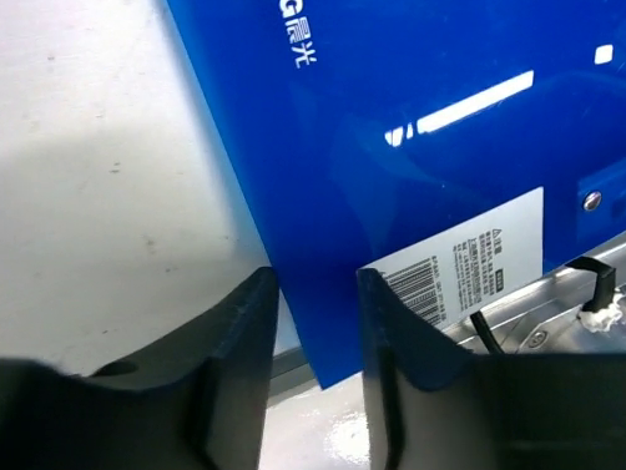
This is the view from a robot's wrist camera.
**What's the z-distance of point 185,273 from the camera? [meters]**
0.151m.

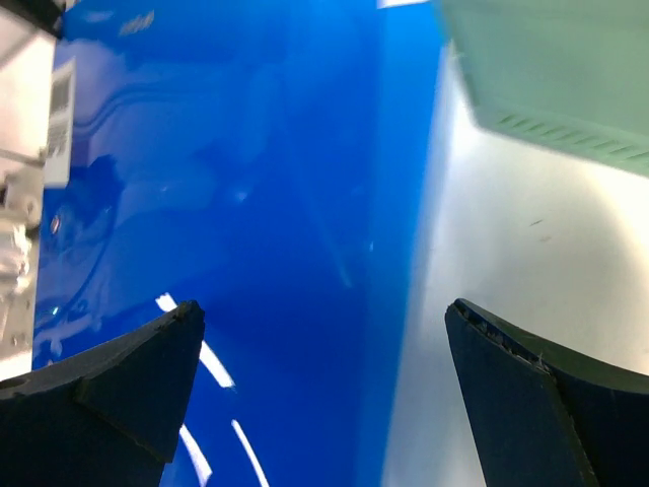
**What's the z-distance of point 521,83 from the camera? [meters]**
0.131m.

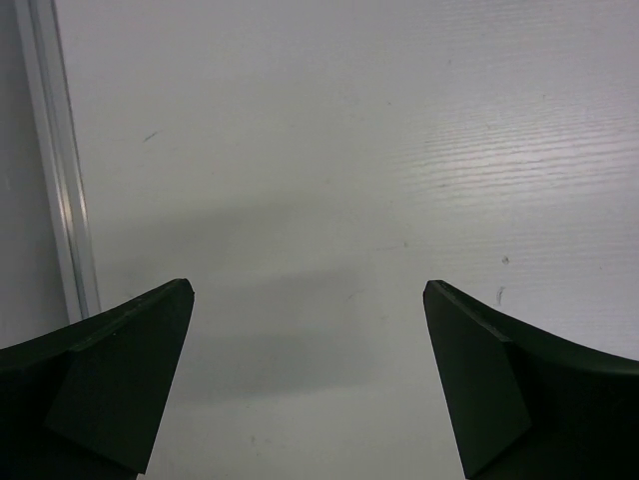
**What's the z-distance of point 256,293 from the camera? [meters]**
0.247m.

